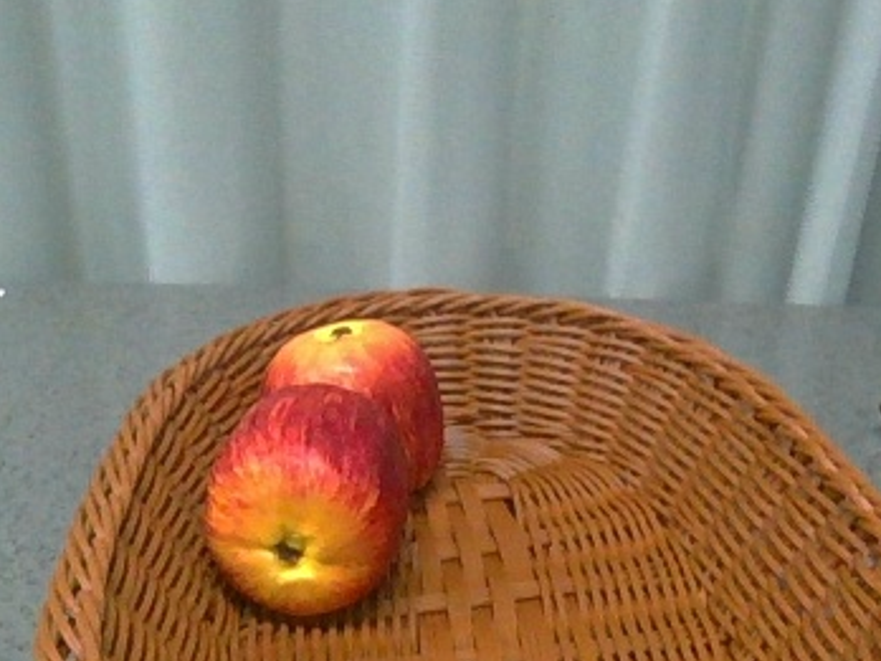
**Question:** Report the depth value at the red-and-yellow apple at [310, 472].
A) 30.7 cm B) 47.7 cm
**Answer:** A

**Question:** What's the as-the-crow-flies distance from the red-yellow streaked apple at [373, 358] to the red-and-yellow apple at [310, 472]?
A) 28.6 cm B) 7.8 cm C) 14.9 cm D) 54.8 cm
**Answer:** B

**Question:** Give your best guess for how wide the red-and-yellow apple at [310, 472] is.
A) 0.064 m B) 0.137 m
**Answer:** A

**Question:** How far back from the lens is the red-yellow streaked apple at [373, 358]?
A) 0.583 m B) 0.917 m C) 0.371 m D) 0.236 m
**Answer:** C

